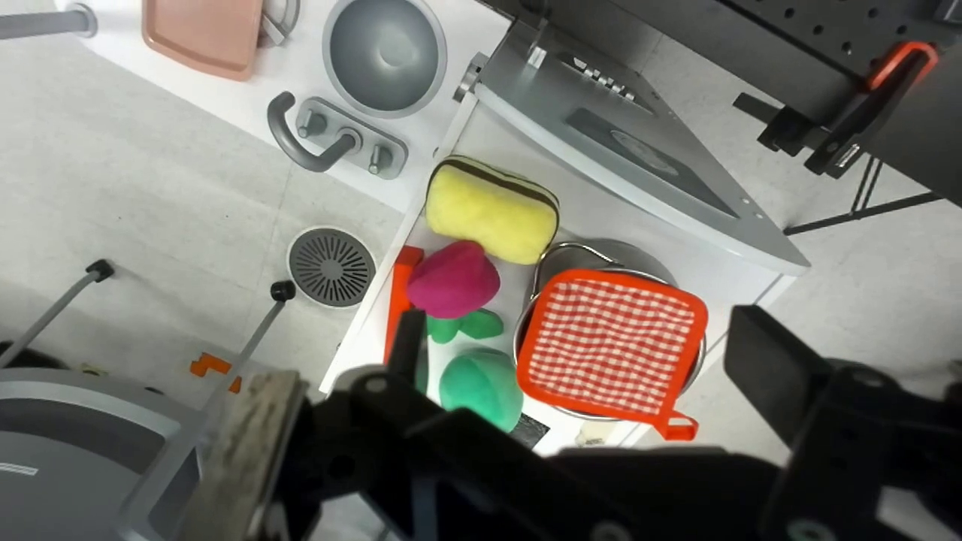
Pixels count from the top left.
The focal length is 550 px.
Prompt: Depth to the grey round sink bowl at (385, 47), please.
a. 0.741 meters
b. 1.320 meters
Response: a

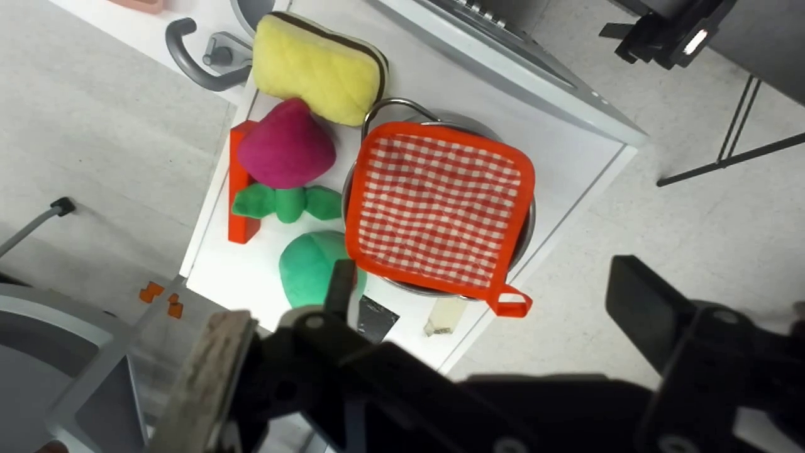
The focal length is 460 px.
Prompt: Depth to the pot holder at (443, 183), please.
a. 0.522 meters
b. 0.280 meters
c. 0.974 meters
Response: b

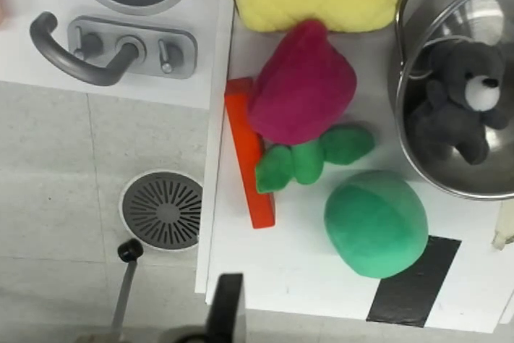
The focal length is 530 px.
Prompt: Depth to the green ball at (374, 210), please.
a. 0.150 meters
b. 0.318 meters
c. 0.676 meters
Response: b

